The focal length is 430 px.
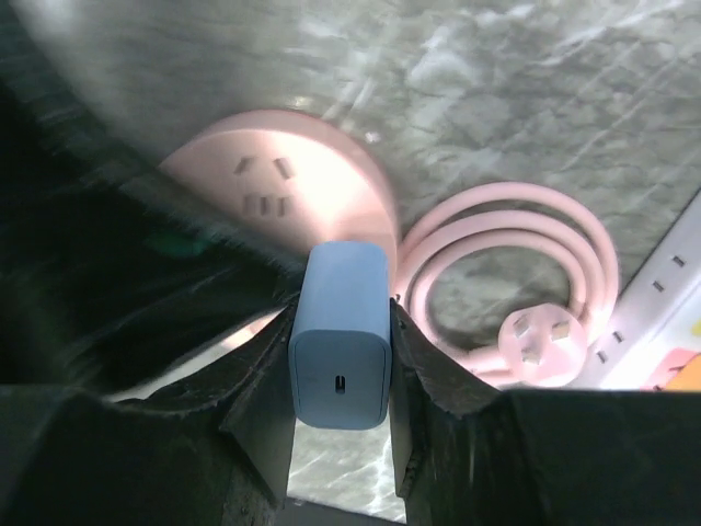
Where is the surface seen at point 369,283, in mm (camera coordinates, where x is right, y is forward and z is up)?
(3, 124, -6)

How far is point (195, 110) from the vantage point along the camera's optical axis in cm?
16.6

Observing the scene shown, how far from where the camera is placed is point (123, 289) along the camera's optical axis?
0.116 m

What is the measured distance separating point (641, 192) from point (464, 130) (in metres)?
0.079

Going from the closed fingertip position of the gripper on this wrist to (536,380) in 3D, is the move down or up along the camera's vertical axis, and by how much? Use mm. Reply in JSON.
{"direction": "down", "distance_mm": 35}

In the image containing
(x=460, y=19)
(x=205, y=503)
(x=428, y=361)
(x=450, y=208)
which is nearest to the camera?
(x=205, y=503)

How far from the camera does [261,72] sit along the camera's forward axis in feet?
0.520

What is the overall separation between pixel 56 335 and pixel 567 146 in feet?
0.583

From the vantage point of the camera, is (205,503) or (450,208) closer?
(205,503)

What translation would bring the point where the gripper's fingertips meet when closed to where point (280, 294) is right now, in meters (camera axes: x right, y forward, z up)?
(-0.022, 0.000, 0.007)

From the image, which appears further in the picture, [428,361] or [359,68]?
[359,68]

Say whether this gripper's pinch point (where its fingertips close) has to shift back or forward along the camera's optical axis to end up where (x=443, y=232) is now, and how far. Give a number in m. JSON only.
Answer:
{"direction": "forward", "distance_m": 0.039}

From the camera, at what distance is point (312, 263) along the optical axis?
133 millimetres

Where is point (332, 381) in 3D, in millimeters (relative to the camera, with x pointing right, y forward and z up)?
(-7, 116, -32)

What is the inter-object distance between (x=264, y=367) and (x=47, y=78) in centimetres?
15.1

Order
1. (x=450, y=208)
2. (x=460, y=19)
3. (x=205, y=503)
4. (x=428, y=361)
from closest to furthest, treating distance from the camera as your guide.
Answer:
1. (x=205, y=503)
2. (x=428, y=361)
3. (x=460, y=19)
4. (x=450, y=208)

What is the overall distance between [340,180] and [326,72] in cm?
4.2

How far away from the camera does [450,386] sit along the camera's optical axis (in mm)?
79

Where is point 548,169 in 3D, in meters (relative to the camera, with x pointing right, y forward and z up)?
(0.076, 0.172, 0.037)

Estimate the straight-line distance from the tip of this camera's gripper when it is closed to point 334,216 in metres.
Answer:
0.035

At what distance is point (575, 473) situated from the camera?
0.030 m

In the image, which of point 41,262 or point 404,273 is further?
point 404,273

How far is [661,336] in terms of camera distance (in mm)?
177

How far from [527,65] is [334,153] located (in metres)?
0.077

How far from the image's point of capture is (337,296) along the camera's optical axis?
11.8 centimetres

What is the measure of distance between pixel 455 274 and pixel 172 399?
15.1cm

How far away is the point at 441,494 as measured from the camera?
0.211 feet
